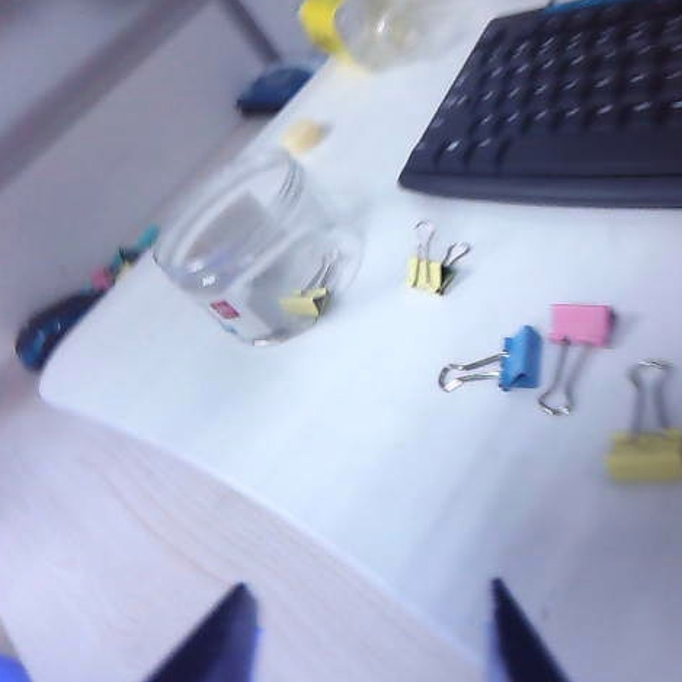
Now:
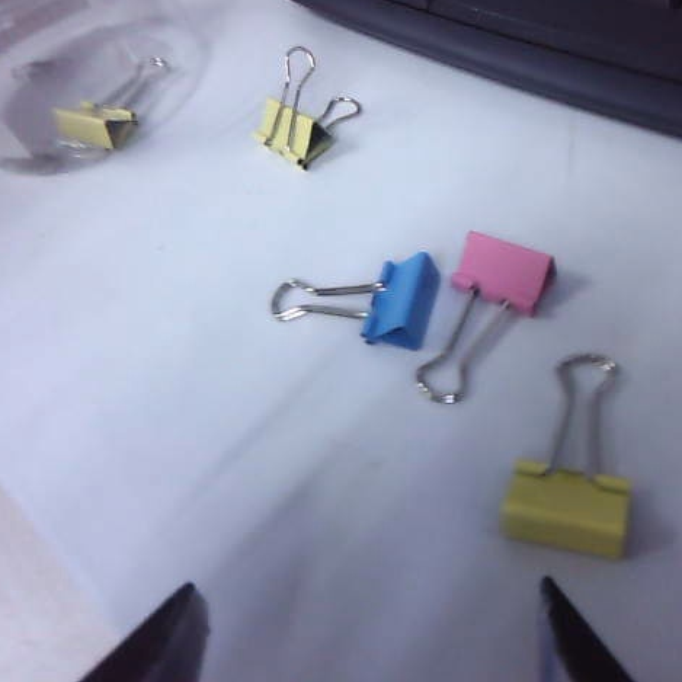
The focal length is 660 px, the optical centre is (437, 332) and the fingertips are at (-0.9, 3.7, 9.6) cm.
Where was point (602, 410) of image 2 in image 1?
[664, 393]
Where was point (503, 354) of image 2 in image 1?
[593, 375]
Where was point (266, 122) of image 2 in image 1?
[411, 273]
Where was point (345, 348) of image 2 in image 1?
[491, 397]
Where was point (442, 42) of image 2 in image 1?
[513, 191]
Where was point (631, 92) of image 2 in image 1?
[641, 189]
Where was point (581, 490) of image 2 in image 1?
[654, 442]
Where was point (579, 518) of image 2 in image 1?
[653, 457]
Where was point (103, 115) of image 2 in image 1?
[310, 295]
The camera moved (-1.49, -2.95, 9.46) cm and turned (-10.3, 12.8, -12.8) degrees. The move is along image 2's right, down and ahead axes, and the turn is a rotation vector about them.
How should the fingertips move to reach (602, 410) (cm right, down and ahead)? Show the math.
In image 1: (664, 393)
Lens distortion: small
With the camera's turn undone = (664, 393) rotated by (10.3, -12.8, 12.8) degrees = (503, 305)
Parallax in y = 305 - 410 = -105 px
Pixels from centre = 305 - 332 = -27 px
Depth = (focal length * move down - pixels from centre * move ahead) / parallax = (660 * (-2.95) - (-27) * 9.46) / (-105) = (-1947 - (-255.42)) / (-105) = -1691.58 / (-105) = 16.1 cm
Right of the camera = (x - centre x) * depth / focal length = (602 - 437) * 16.1 / 660 = 4.0 cm
Down from the camera = (y - centre y) * depth / focal length = (410 - 332) * 16.1 / 660 = 1.9 cm
Offset = (right, down, depth) - fingertips = (4.0, 1.9, 16.1) - (-0.9, 3.7, 9.6) = (4.9, -1.8, 6.5) cm
Between the fingers? no
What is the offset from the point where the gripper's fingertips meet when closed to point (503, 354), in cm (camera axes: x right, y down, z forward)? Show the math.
In image 1: (593, 375)
Lens distortion: small
With the camera's turn undone = (593, 375) rotated by (10.3, -12.8, 12.8) degrees = (444, 273)
Parallax in y = 273 - 354 = -81 px
Pixels from centre = 273 - 332 = -59 px
Depth = (focal length * move down - pixels from centre * move ahead) / parallax = (660 * (-2.95) - (-59) * 9.46) / (-81) = (-1947 - (-558.14)) / (-81) = -1388.86 / (-81) = 17.1 cm
Right of the camera = (x - centre x) * depth / focal length = (503 - 437) * 17.1 / 660 = 1.7 cm
Down from the camera = (y - centre y) * depth / focal length = (354 - 332) * 17.1 / 660 = 0.6 cm
Offset = (right, down, depth) - fingertips = (1.7, 0.6, 17.1) - (-0.9, 3.7, 9.6) = (2.6, -3.1, 7.5) cm
Between the fingers? no
